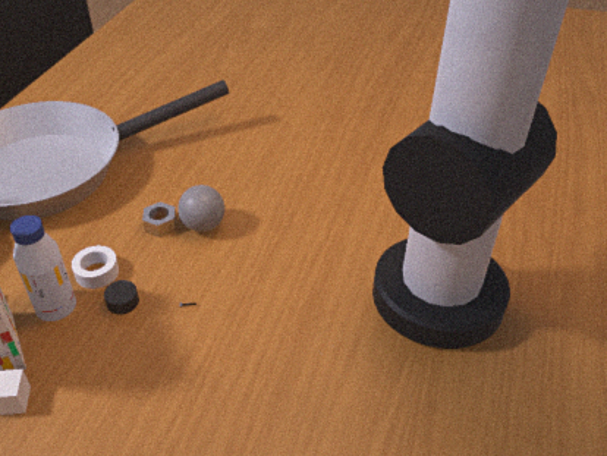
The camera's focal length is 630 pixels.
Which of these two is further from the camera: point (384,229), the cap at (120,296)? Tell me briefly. point (384,229)
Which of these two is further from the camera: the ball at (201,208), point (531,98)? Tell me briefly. the ball at (201,208)
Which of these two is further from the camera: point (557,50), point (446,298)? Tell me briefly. point (557,50)
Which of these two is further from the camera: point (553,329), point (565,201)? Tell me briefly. point (565,201)
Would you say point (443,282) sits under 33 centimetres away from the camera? No
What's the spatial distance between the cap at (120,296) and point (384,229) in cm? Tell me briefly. ~32 centimetres
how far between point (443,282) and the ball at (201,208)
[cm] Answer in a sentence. The distance is about 29 centimetres.
